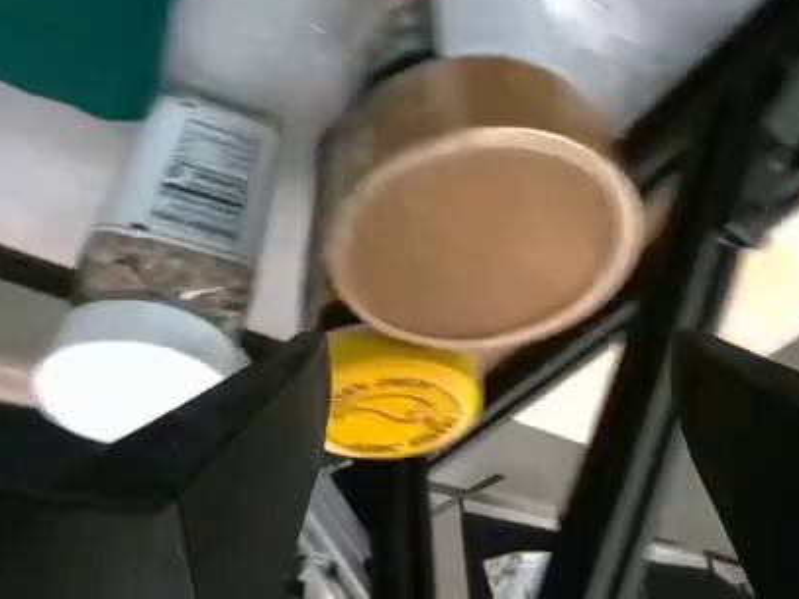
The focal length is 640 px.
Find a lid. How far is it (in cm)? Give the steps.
Position in the image: (142, 354)
Opposite edges: (40, 404), (198, 317)
Apparent size = √((198 − 40)² + (404 − 317)²) = 180 px
Physical size ≈ 4.2 cm
Distance from the camera = focal length × physical size / apparent size = 640 × 4.2 / 180 = 14.9 cm
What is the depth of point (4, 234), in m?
0.26
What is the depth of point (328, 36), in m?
0.20
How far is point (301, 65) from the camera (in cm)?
21.2
